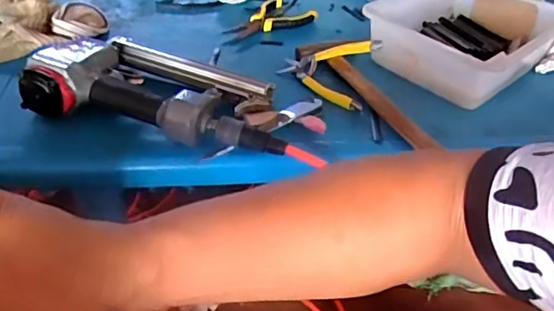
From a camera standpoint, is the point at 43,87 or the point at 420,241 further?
the point at 43,87

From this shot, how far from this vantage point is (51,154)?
525 mm

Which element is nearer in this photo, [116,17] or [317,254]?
[317,254]

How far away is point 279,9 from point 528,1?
394 millimetres

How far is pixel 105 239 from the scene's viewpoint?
22.5cm

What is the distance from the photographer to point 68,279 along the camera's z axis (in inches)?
8.16

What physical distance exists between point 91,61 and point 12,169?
144 millimetres

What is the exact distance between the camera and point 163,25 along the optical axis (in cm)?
74.2

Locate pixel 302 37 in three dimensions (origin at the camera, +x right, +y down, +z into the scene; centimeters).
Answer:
(3.7, -17.4, 74.4)

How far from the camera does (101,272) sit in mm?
215

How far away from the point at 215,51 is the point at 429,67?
0.947 feet

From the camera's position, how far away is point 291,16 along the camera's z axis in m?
0.792

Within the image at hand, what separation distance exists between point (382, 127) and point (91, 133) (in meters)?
0.318

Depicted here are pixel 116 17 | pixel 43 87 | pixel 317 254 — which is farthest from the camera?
pixel 116 17

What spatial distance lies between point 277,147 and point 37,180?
9.48 inches

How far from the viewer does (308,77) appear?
0.657 meters

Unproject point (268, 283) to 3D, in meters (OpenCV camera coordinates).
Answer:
(-0.004, 0.065, 0.276)

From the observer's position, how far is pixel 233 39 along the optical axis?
72.5cm

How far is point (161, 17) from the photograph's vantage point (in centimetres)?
75.9

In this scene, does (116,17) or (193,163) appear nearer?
(193,163)

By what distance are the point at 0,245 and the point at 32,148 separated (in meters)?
0.355

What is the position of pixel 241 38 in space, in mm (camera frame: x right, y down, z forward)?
(-51, -168, 729)

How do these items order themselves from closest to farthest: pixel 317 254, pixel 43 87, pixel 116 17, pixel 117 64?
pixel 317 254 < pixel 43 87 < pixel 117 64 < pixel 116 17
